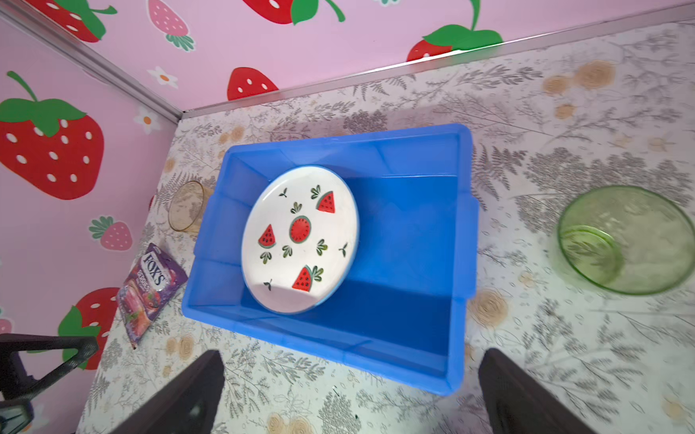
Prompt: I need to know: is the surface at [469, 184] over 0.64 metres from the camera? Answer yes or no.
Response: no

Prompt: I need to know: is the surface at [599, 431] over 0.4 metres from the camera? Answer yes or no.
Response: no

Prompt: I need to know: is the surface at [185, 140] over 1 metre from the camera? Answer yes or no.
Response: no

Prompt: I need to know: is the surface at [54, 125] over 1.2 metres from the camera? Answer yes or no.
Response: no

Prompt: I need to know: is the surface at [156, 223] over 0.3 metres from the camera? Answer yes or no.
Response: yes

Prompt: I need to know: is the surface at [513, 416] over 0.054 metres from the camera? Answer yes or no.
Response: yes

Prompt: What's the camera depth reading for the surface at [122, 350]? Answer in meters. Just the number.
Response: 0.548

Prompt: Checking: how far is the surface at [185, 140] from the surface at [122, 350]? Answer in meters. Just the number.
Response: 0.451

